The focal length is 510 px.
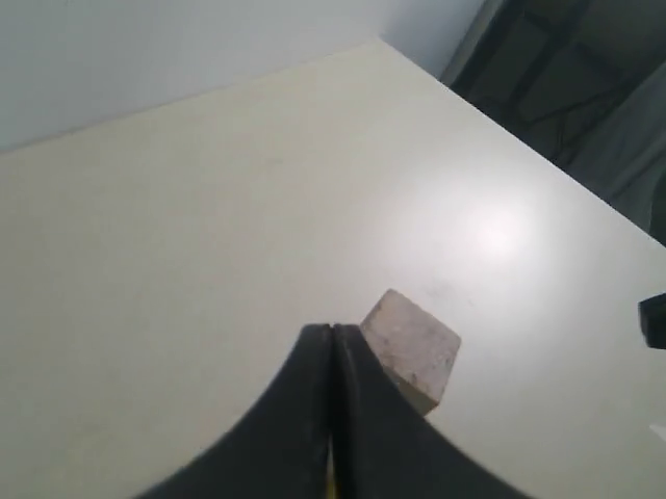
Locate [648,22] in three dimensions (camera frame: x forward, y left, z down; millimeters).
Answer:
(3116, -1918, -1231)

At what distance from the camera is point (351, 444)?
0.07 meters

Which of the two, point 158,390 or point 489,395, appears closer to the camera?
point 158,390

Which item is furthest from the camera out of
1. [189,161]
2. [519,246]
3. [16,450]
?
[519,246]

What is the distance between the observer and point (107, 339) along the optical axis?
399 mm

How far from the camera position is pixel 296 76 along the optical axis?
76.6 cm

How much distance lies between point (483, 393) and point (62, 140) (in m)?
0.48

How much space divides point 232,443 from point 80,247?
42.3 centimetres

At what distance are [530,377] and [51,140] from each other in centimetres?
54.4

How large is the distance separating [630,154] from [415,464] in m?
2.46

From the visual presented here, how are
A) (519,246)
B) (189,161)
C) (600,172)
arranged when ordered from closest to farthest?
(189,161) → (519,246) → (600,172)

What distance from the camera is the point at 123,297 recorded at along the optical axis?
427 mm

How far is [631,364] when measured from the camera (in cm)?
62.4

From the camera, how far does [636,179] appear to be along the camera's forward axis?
193.0 cm

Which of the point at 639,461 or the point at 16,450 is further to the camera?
the point at 639,461

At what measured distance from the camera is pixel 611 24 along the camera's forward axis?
3.25 metres

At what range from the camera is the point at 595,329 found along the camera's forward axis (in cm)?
64.1

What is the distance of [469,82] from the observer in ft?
6.47

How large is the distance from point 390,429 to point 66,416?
351mm

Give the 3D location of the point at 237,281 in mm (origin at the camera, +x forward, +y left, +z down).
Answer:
(482, 88, 52)

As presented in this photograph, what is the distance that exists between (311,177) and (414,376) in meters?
0.44

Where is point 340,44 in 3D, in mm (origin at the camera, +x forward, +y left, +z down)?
(853, -17, -302)
